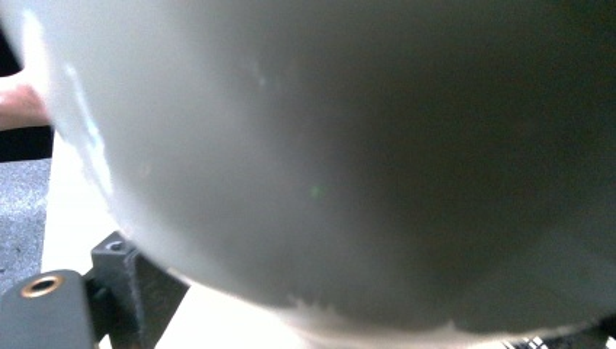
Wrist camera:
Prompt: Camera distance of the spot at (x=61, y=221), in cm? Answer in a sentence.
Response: The depth of the spot at (x=61, y=221) is 23.0 cm.

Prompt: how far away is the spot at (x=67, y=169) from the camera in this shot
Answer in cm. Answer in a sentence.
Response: The range from the camera to the spot at (x=67, y=169) is 28.1 cm.

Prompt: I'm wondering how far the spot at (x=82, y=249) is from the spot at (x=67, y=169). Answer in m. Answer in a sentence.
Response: A straight line from the spot at (x=67, y=169) to the spot at (x=82, y=249) would be 0.110 m long.

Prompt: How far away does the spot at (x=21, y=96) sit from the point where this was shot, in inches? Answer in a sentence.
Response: The spot at (x=21, y=96) appears at a camera distance of 12.3 in.

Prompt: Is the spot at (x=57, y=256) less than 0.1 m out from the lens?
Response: No.

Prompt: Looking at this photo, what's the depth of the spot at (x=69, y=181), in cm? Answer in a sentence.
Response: The depth of the spot at (x=69, y=181) is 26.8 cm.

